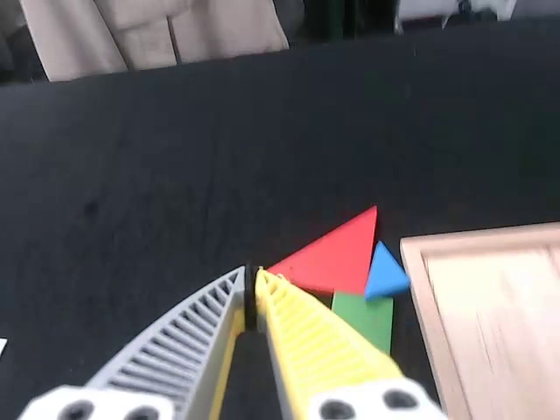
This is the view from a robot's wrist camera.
the depth at point x=465, y=216?
Answer:
approximately 26.6 cm
Please determine how far apart point x=191, y=136 and point x=406, y=116 are.
Answer:
approximately 18.4 cm
what is distance between point x=465, y=216 and point x=338, y=180
Answer:
approximately 8.9 cm
